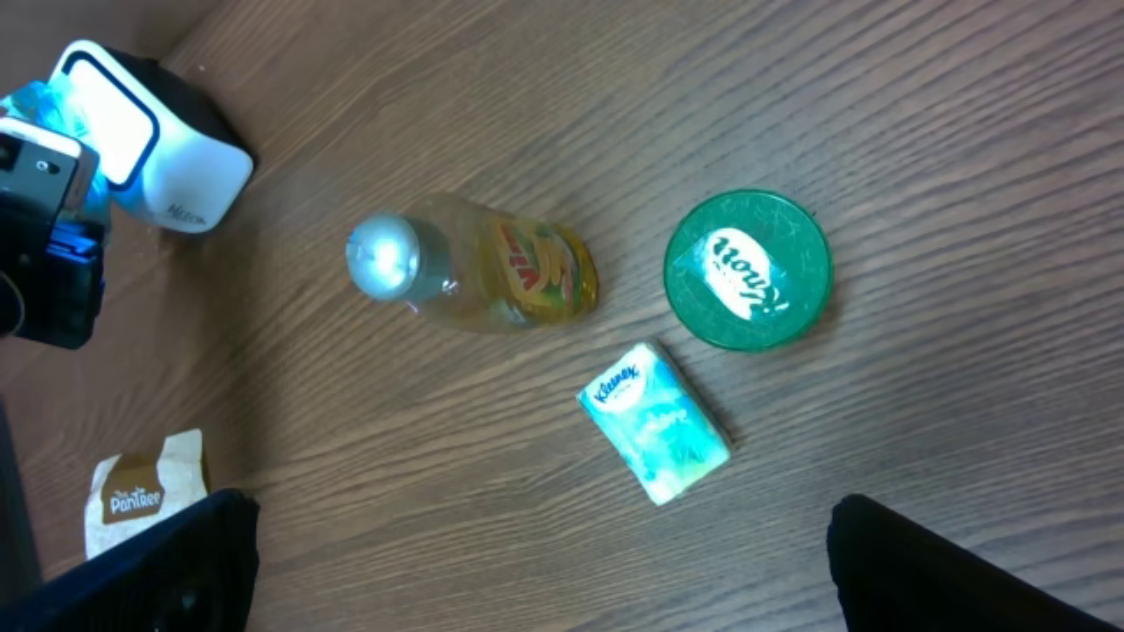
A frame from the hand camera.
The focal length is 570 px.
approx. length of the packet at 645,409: 7.2 cm
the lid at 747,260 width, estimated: 6.3 cm
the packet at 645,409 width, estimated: 5.0 cm
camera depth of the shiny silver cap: 19.7 cm
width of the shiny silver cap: 3.6 cm
